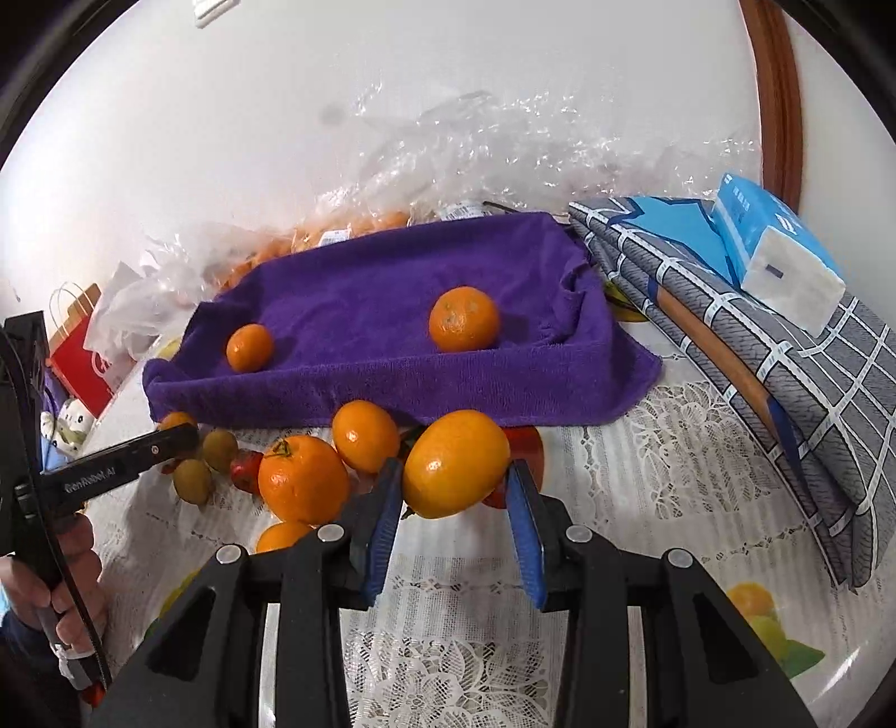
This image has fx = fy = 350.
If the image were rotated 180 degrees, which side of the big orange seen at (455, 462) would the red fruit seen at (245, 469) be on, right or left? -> right
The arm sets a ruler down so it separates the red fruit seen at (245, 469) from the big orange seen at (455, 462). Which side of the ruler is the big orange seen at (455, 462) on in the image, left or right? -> right
